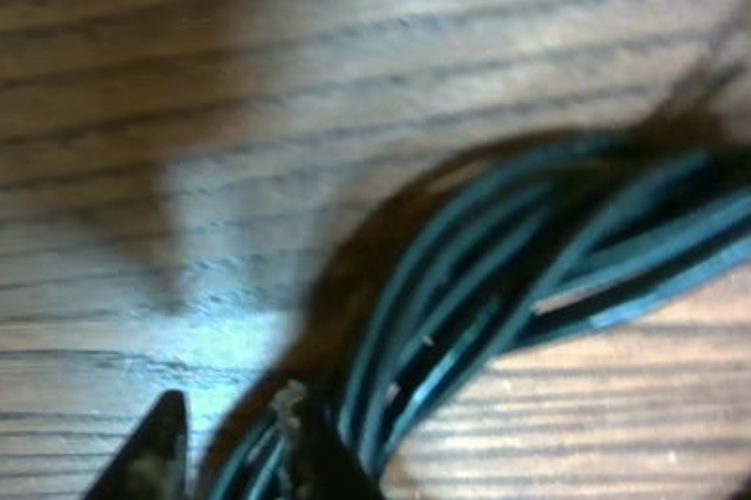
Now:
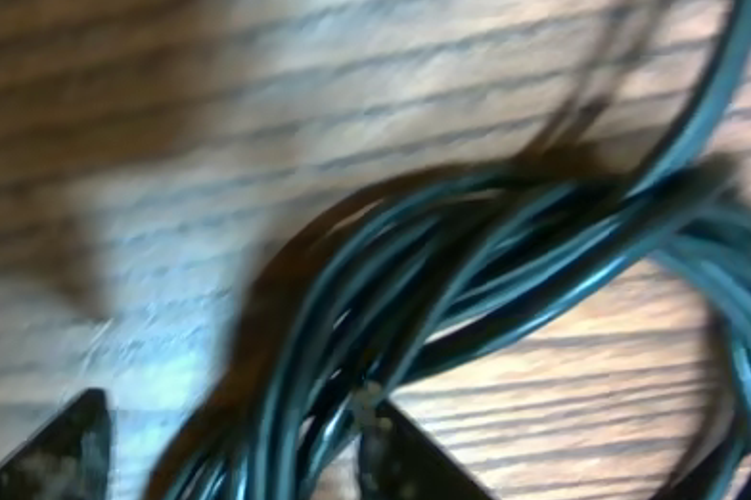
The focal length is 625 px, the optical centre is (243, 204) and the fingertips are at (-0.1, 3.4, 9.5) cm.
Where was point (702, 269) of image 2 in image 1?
out of view
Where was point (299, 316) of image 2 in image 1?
[390, 278]
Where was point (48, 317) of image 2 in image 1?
[126, 265]
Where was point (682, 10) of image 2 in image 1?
out of view
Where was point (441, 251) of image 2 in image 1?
[554, 219]
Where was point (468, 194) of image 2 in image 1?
[584, 160]
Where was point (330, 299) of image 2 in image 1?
[427, 265]
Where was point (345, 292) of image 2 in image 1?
[445, 257]
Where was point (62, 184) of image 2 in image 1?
[159, 124]
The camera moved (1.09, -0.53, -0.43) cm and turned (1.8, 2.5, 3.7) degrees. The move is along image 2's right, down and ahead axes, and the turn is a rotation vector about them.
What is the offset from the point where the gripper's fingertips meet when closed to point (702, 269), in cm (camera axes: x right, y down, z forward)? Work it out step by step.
Match in image 1: out of view, so can't triangulate
Depth by eye ≈ 10.8 cm
Right of the camera = (x - centre x) · depth / focal length = (702 - 243) · 10.8 / 625 = 7.9 cm
Down from the camera = (y - centre y) · depth / focal length = (269 - 204) · 10.8 / 625 = 1.1 cm
From the fingertips = (right, down, depth) - fingertips = (7.9, 1.1, 10.8) - (-0.1, 3.4, 9.5) = (8.0, -2.3, 1.3) cm
Between the fingers? no
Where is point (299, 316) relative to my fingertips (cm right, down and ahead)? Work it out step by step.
Match in image 1: (390, 278)
Lens distortion: small
Without the rotation = (390, 278) rotated by (-1.8, -2.5, -3.7) degrees = (367, 288)
Parallax in x = 367 - 299 = 68 px
Pixels from centre = 367 - 243 = 124 px
Depth = (focal length · move right - pixels from centre · move ahead) / parallax = (625 · 1.09 - 124 · (-0.43)) / 68 = (681.25 - (-53.32)) / 68 = 734.57 / 68 = 10.8 cm
Right of the camera = (x - centre x) · depth / focal length = (299 - 243) · 10.8 / 625 = 1.0 cm
Down from the camera = (y - centre y) · depth / focal length = (316 - 204) · 10.8 / 625 = 1.9 cm
From the fingertips = (right, down, depth) - fingertips = (1.0, 1.9, 10.8) - (-0.1, 3.4, 9.5) = (1.1, -1.5, 1.3) cm
Between the fingers? no
